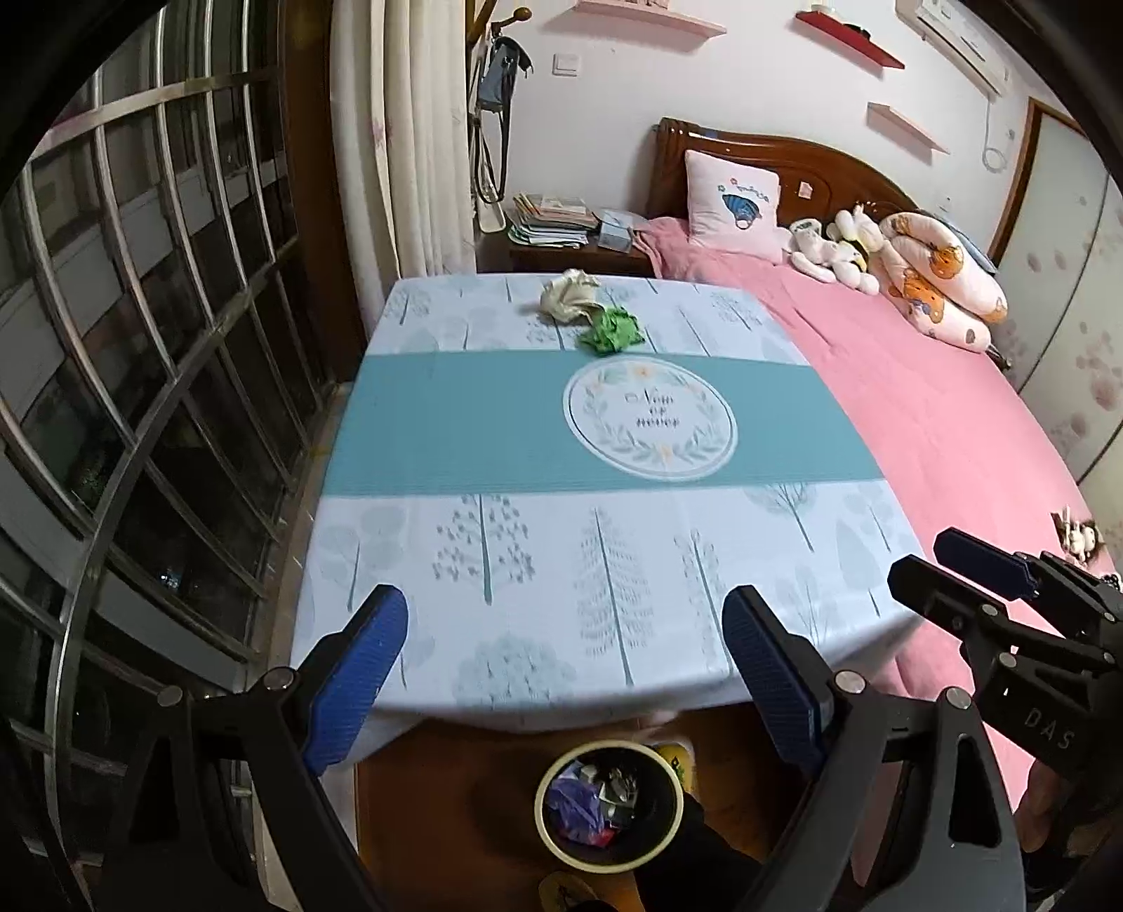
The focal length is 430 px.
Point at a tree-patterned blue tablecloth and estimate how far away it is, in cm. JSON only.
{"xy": [492, 436], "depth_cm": 43.5}
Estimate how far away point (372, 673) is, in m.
0.09
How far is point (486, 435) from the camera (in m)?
0.44
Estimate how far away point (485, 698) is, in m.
0.28
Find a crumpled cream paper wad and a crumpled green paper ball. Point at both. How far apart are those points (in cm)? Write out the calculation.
Crumpled cream paper wad: pixel (567, 295), depth ~ 56.7 cm
Crumpled green paper ball: pixel (609, 332), depth ~ 51.6 cm
Difference in the image plane ~ 8.8 cm
Depth difference = 56.7 - 51.6 = 5.1 cm
Distance = sqrt(difference in the image plane**2 + depth difference**2) = sqrt(8.8**2 + 5.1**2) = 10.2 cm
